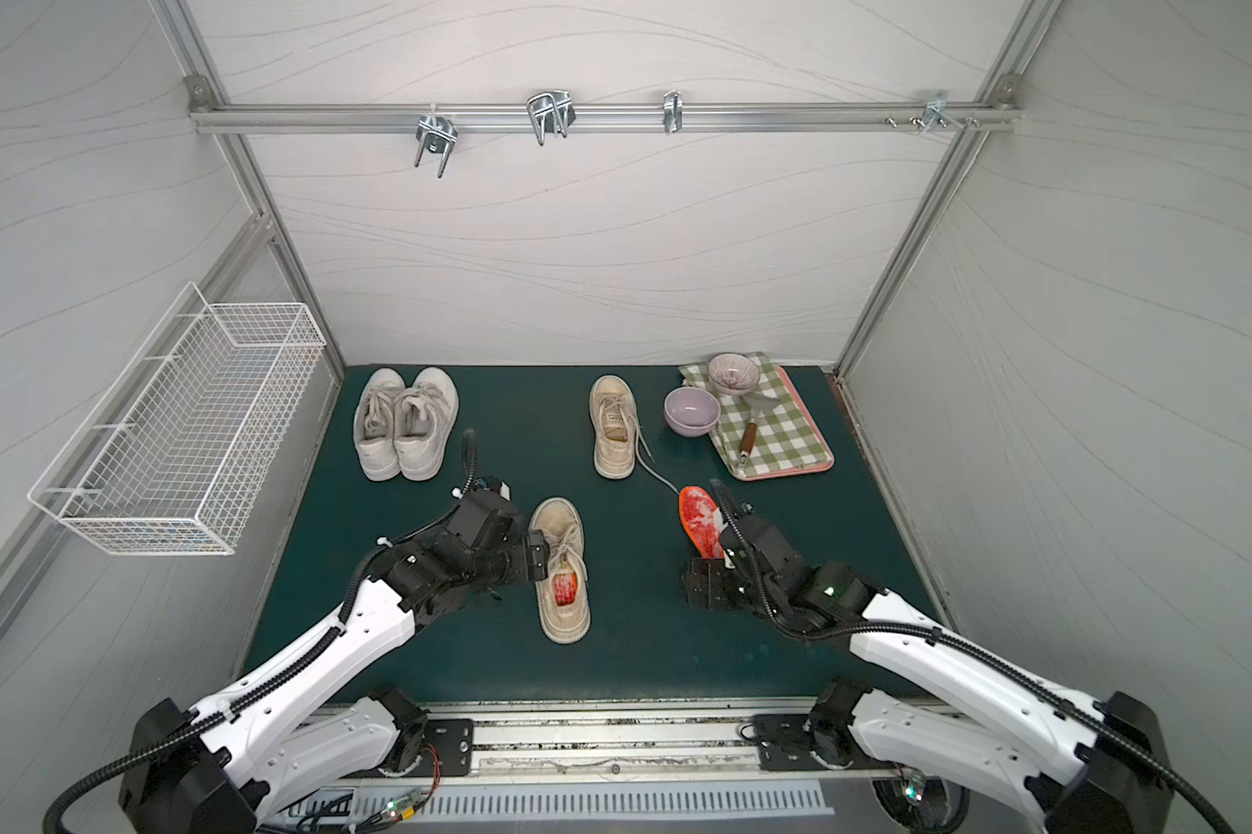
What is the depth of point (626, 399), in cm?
112.1
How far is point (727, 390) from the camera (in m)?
1.140
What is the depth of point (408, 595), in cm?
52.2
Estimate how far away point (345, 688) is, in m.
0.493
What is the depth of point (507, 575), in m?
0.697
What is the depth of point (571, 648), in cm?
84.5
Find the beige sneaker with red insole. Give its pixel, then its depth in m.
(612, 398), 1.079 m
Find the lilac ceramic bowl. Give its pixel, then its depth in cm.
(690, 411), 112.5 cm
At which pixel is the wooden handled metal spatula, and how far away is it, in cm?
(758, 406), 113.6 cm
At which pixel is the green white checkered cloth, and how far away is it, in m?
(774, 442), 1.099 m
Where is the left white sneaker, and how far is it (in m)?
(374, 427), 1.040 m
